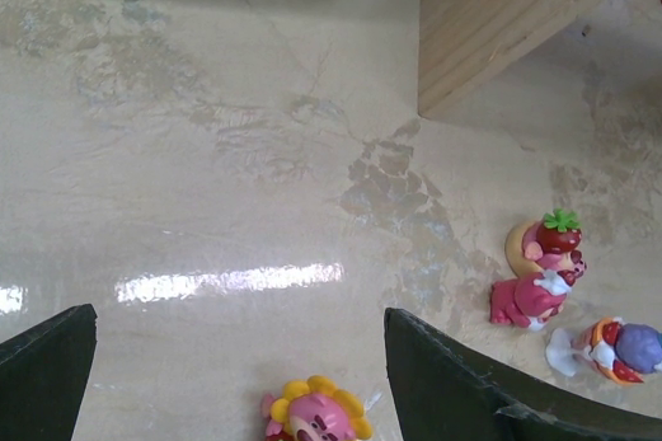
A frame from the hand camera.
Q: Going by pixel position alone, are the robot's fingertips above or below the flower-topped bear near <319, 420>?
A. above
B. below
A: A
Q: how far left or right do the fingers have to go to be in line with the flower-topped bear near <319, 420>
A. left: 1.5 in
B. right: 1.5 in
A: B
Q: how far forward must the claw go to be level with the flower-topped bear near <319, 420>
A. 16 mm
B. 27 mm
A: B
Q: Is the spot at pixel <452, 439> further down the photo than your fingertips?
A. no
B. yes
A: B
